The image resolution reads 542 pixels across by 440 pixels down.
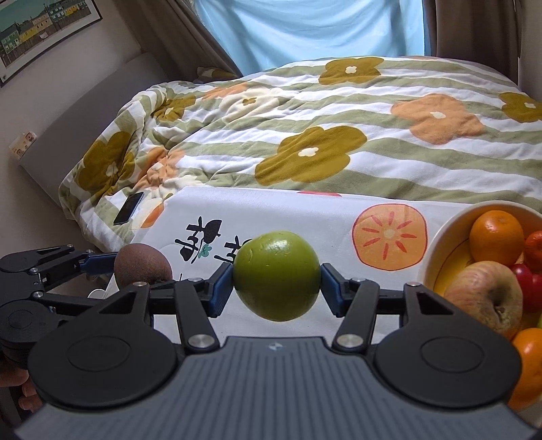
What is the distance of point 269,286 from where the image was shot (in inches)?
4.65

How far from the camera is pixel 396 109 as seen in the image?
66.6cm

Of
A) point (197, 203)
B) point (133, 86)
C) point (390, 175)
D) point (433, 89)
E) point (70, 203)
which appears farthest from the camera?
point (133, 86)

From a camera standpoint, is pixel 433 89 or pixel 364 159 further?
pixel 433 89

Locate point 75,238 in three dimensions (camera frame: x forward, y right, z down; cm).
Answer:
(93.2, -95.2, 14.8)

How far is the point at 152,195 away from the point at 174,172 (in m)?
0.12

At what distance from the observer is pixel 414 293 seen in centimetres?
7.9

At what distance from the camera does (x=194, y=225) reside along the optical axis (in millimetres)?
347

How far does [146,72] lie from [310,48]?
103.4 centimetres

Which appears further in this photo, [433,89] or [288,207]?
[433,89]

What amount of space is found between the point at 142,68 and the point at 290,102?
1.08 meters

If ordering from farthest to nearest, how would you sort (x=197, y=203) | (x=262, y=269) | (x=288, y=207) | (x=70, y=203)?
(x=70, y=203), (x=197, y=203), (x=288, y=207), (x=262, y=269)

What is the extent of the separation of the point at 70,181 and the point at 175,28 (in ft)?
3.79

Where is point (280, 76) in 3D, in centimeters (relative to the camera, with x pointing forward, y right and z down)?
(106.8, 3.3, -61.3)

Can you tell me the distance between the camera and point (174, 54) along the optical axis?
1388 mm

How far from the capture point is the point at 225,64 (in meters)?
1.45

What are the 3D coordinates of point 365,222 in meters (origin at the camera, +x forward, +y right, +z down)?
(0.263, 0.100, 0.016)

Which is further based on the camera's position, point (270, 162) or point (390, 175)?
point (270, 162)

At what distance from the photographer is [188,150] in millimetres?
928

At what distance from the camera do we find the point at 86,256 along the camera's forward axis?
16.8 cm

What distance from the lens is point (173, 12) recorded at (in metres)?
1.11

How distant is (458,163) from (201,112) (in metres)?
1.00

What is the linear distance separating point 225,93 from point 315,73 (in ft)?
1.35
